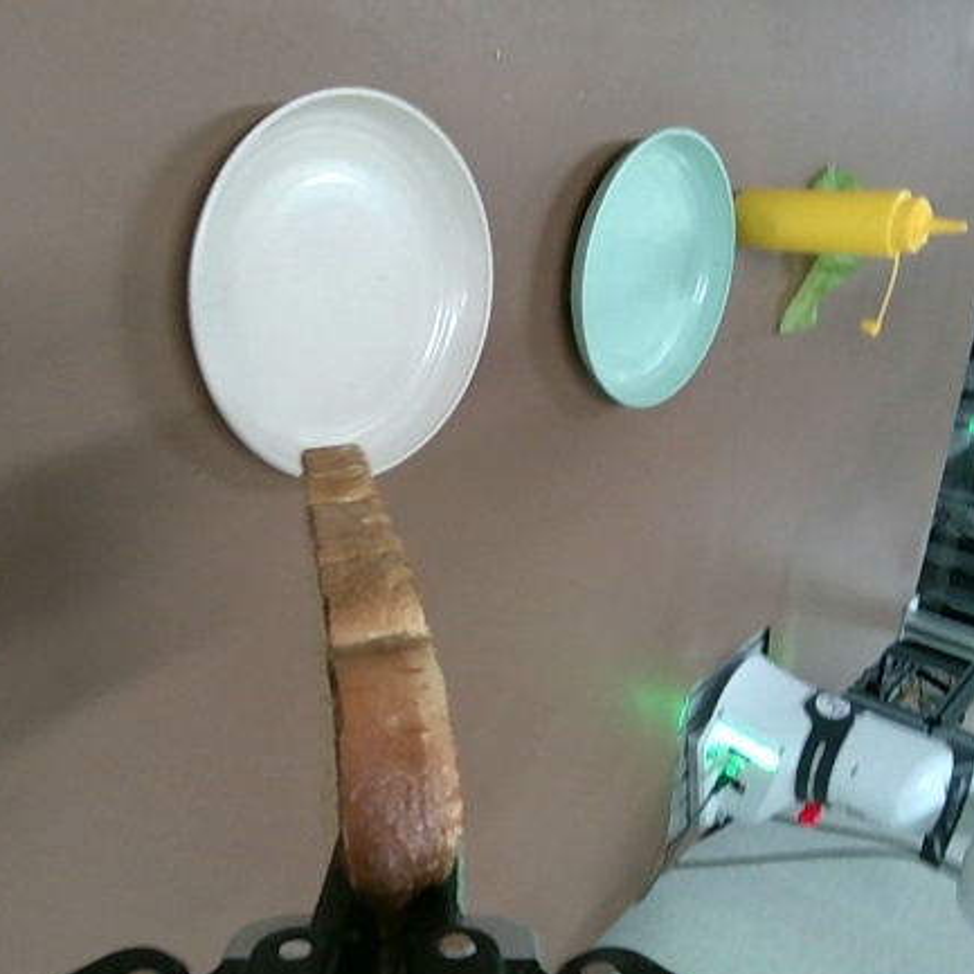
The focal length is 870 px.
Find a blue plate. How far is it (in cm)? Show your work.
Pixel: (655, 246)
Opposite edges: (619, 400), (687, 130)
Size in pixels = √((687 - 619)² + (400 - 130)²) = 278 px
Physical size ≈ 19.8 cm
Distance from the camera = focal length · physical size / size in pixels = 870 · 19.8 / 278 = 62.0 cm
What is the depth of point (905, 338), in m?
1.14
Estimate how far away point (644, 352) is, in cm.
70.1
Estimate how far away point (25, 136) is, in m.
0.35
